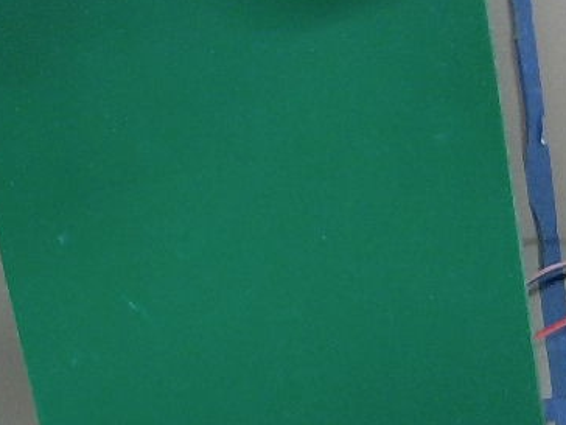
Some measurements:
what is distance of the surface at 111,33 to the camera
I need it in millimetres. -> 200
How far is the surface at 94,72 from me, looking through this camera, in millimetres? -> 200
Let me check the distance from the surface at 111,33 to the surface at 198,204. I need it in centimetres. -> 5.3
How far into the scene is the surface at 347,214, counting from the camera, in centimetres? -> 21.3
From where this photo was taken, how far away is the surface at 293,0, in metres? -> 0.207
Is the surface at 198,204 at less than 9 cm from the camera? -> nope
